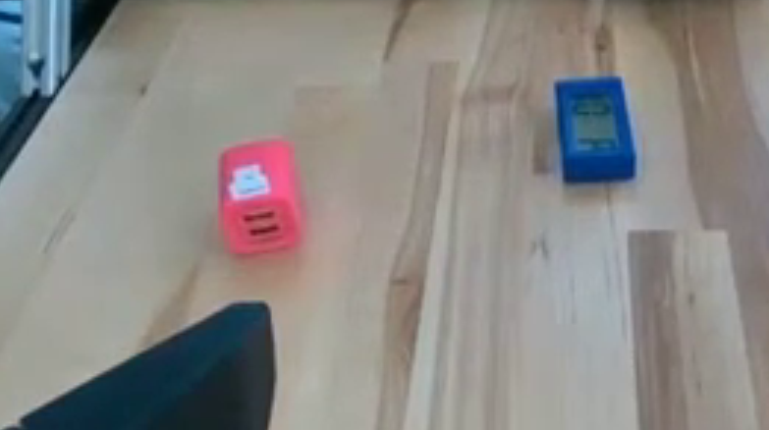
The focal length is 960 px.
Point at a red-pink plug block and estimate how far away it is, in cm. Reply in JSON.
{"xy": [263, 216], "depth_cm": 42.6}
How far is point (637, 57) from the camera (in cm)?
53.8
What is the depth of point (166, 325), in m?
0.410
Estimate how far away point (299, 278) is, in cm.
42.7
